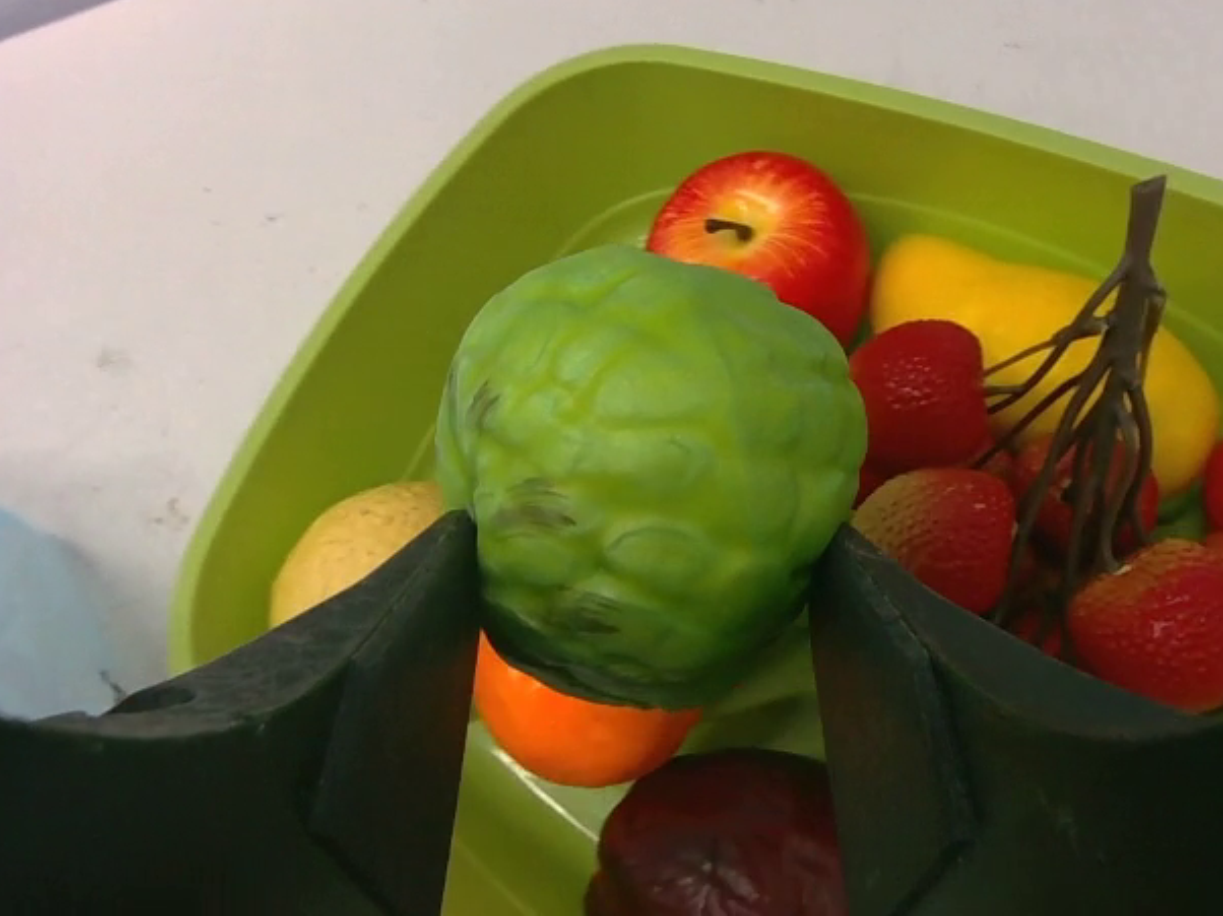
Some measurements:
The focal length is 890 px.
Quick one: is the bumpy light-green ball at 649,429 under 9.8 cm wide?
Yes
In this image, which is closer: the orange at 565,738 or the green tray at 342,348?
The orange
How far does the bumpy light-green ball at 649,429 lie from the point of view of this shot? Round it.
Roughly 12 cm
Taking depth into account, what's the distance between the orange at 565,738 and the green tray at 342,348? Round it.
Roughly 15 cm
